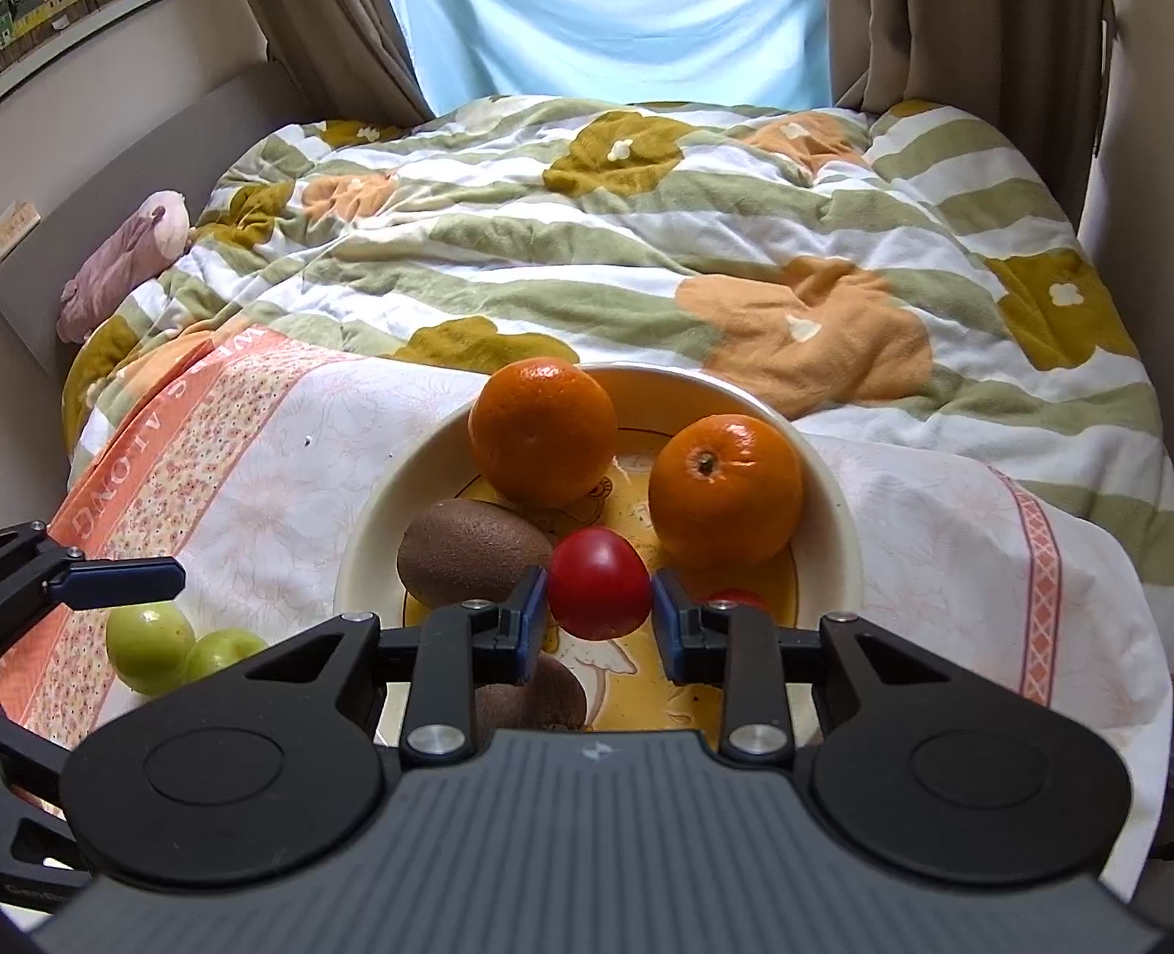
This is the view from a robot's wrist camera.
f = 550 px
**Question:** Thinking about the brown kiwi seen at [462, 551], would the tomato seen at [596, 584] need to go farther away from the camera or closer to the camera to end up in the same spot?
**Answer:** farther

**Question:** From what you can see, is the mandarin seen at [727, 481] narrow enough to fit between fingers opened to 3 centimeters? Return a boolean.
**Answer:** False

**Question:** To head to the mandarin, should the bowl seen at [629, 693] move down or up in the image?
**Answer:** up

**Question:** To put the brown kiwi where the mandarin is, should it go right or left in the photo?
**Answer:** right

